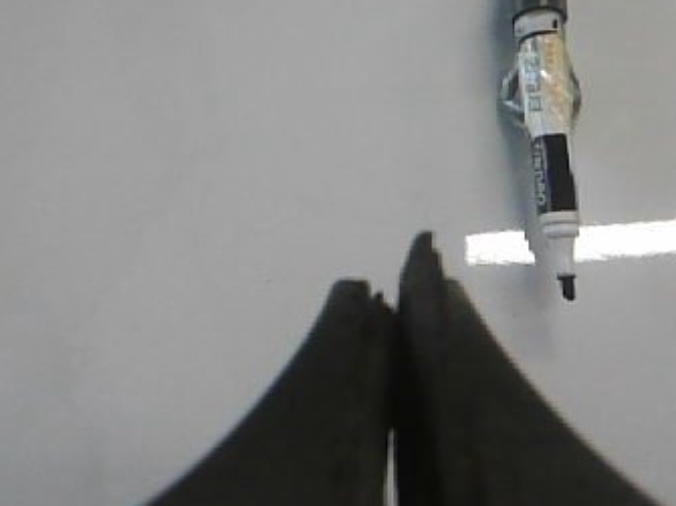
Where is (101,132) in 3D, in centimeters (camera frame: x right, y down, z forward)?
(-9.1, -4.7, 38.8)

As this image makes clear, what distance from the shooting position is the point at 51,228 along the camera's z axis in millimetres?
387

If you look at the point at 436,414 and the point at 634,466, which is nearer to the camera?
the point at 436,414

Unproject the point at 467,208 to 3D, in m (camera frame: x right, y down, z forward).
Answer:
(0.049, -0.017, 0.374)

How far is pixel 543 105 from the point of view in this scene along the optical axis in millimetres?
348

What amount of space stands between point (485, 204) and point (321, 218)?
2.46 inches

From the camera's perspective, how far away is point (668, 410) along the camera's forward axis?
362mm

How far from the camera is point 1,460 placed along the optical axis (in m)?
0.381

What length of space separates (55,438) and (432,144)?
6.88 inches

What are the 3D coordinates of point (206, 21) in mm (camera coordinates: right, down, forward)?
(-52, -92, 389)

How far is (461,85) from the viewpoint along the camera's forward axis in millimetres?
379

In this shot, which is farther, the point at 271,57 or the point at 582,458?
the point at 271,57

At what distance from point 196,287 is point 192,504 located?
308 mm

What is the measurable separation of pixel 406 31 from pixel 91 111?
127 millimetres

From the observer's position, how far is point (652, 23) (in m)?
0.374

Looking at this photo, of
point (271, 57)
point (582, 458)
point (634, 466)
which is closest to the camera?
point (582, 458)

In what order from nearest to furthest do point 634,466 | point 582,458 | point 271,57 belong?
point 582,458
point 634,466
point 271,57

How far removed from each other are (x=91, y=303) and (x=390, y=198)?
0.118 m

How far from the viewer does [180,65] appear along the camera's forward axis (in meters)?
0.388

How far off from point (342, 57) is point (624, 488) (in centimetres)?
32.0

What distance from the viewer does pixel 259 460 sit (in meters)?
0.082

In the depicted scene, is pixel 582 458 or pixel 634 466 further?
pixel 634 466

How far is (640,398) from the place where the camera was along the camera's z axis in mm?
364
